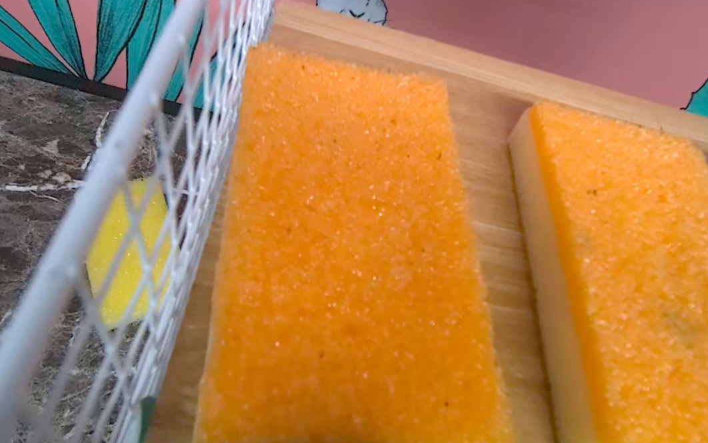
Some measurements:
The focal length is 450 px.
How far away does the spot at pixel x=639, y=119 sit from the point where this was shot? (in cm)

21.5 cm

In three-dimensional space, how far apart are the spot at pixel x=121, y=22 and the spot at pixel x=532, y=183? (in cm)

43.2 cm

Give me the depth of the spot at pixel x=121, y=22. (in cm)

43.1 cm

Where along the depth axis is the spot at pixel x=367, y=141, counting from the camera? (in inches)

5.3 in

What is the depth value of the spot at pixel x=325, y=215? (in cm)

11.8 cm

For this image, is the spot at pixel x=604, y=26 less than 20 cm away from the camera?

no

